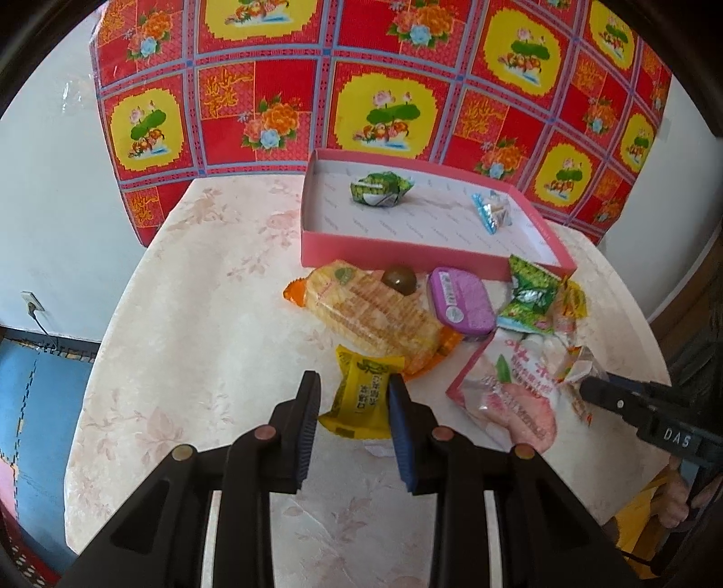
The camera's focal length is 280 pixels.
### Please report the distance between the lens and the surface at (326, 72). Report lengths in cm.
20.9

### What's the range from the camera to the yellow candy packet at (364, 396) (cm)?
11.0

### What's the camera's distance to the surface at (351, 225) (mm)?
242

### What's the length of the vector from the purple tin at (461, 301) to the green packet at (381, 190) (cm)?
13.0

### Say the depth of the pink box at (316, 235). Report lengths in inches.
7.1

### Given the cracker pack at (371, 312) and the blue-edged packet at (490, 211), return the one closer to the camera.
cracker pack

